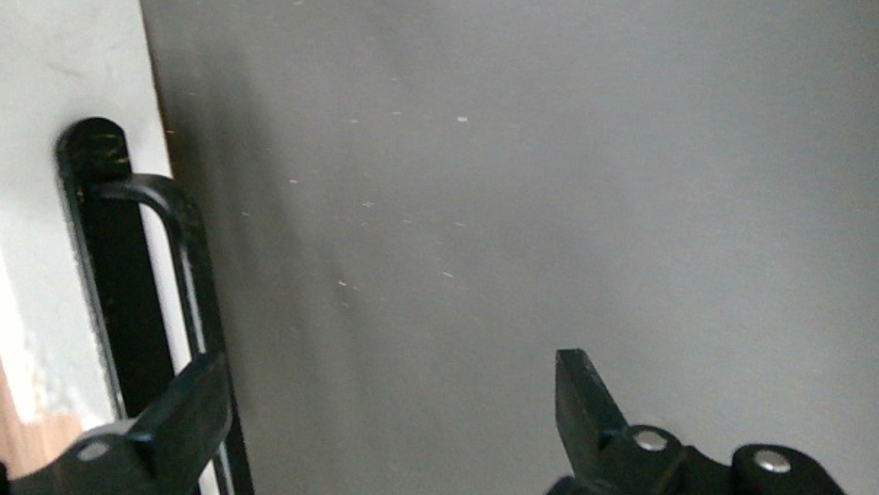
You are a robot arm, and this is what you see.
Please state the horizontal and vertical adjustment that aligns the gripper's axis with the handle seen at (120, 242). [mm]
left: 97 mm, then up: 36 mm

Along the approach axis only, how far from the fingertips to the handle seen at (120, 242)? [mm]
about 34 mm

